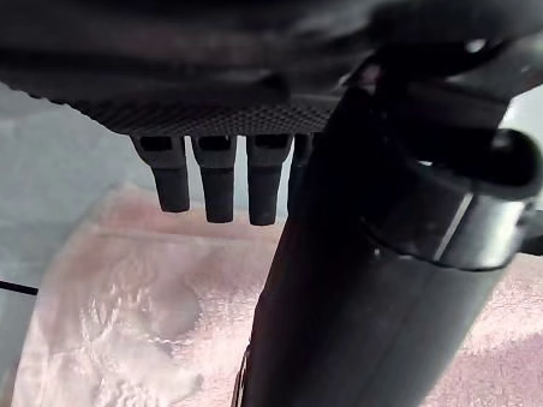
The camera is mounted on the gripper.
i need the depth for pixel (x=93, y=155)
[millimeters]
Depth: 292 mm.
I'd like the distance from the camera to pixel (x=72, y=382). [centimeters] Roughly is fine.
Pixel (x=72, y=382) sits about 19 cm away.
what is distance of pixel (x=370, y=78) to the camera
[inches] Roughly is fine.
2 in.
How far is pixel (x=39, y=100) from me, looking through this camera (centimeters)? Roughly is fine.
Around 31 cm.
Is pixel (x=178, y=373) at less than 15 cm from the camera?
no
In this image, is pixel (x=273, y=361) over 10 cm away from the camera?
no
